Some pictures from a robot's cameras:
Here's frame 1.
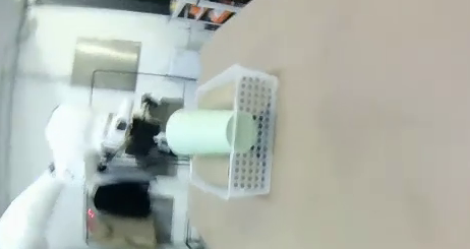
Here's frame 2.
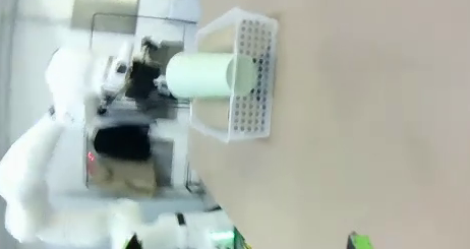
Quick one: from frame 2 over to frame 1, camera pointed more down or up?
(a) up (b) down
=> a
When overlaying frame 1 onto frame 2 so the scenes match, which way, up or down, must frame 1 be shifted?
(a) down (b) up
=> b
